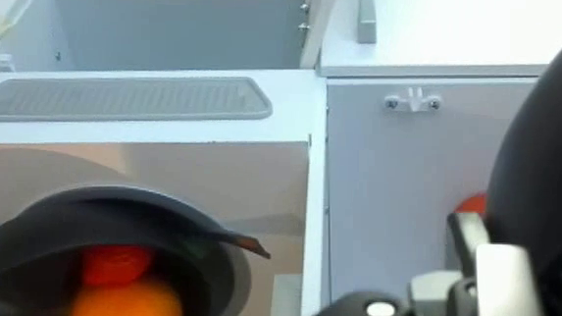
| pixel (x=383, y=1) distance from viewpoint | 56.9 cm |
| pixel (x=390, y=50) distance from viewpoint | 50.7 cm |
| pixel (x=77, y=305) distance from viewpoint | 48.7 cm |
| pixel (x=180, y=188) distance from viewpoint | 45.1 cm |
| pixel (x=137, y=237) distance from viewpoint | 42.6 cm |
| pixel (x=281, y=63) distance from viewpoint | 69.0 cm |
